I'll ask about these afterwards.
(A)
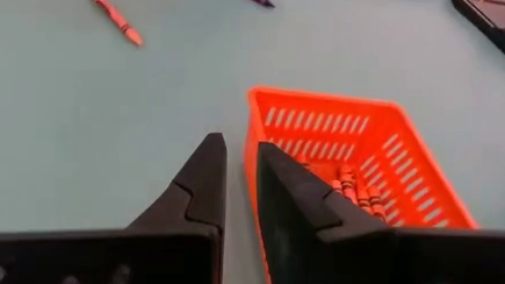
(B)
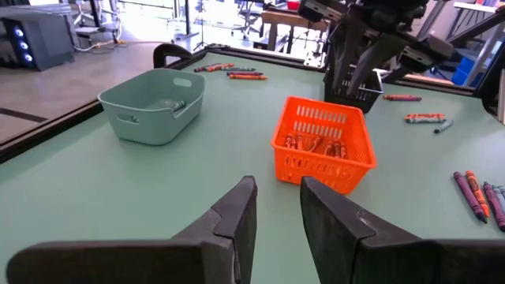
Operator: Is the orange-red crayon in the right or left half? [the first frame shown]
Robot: left
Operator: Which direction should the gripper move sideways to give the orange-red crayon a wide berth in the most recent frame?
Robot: left
